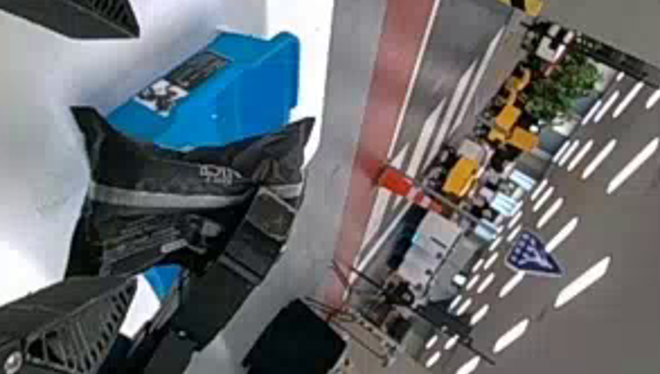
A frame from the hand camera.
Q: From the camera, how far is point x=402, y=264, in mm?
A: 8063 mm
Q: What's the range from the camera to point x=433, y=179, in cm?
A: 813.1 cm
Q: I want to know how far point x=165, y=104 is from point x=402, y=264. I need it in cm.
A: 787.9 cm
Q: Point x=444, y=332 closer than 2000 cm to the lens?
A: Yes
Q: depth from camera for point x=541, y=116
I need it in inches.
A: 377.4 in
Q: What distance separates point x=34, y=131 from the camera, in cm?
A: 36.3 cm
